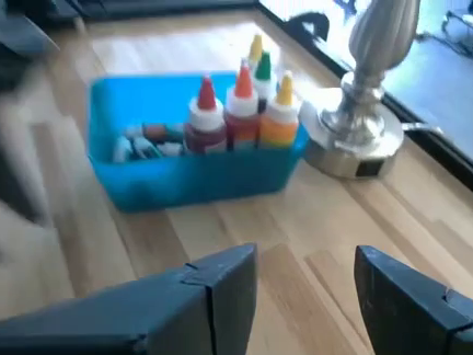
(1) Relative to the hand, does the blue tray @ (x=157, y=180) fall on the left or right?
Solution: Left.
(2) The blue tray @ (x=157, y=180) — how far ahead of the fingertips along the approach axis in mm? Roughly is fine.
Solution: About 183 mm.
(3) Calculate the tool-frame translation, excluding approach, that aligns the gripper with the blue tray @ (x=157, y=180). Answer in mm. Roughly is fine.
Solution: Left: 110 mm / down: 34 mm.
